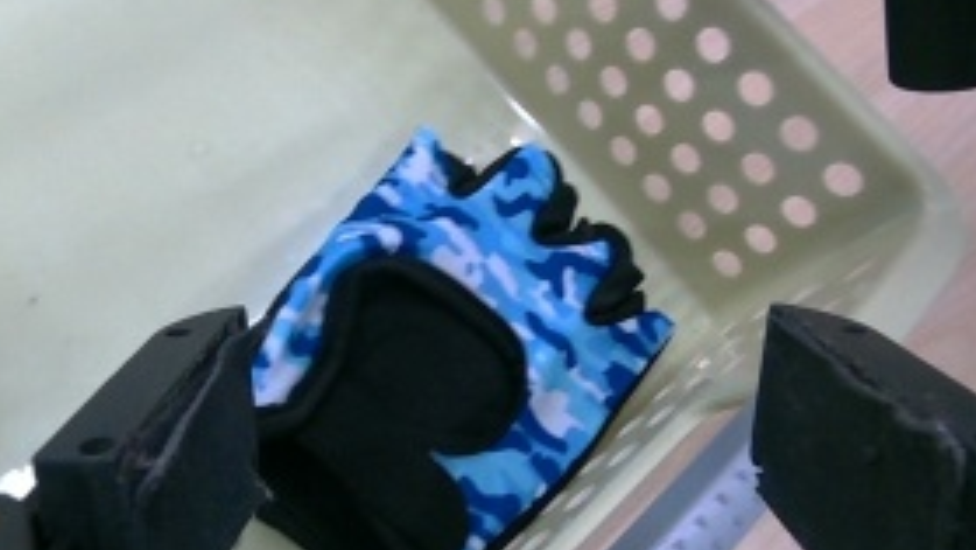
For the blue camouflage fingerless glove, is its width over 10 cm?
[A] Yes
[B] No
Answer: [B]
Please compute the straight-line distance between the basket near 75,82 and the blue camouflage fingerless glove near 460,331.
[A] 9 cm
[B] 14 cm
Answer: [B]
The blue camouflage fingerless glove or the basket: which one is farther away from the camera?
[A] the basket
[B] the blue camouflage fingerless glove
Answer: [A]
